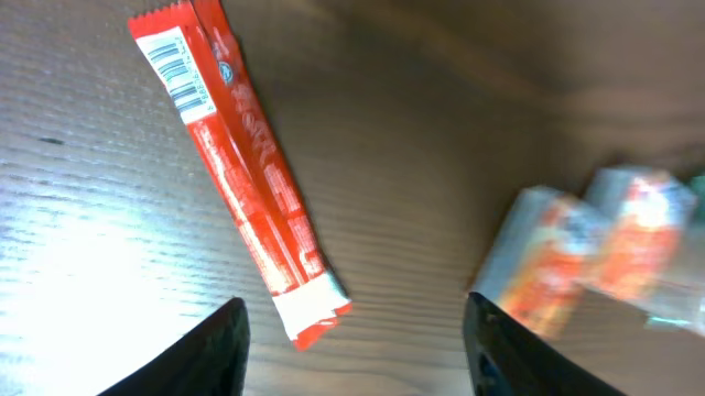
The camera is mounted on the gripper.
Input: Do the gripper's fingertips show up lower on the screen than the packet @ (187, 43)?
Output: Yes
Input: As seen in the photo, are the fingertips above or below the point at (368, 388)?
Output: Above
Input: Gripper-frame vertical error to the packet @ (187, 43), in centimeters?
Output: Up 6.8 centimeters
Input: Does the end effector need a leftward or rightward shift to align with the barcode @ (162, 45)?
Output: Left
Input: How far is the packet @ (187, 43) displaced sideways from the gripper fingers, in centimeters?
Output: Left 6.1 centimeters
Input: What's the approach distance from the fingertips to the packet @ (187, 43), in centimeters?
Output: Approx. 7.3 centimeters
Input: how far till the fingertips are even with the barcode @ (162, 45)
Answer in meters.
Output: Approx. 0.070 meters
